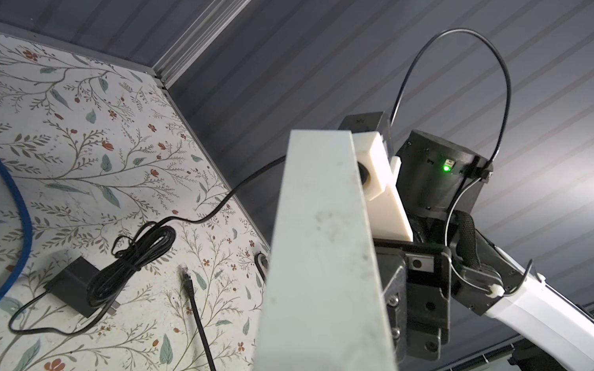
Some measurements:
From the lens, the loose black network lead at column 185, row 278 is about 0.411 m away.
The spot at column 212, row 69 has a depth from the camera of 0.690 m.
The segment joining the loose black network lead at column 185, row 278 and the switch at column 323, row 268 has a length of 0.416 m.
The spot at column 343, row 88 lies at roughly 0.612 m from the camera.
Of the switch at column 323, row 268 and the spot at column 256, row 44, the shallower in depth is the switch at column 323, row 268.
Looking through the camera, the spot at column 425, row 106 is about 0.571 m away.
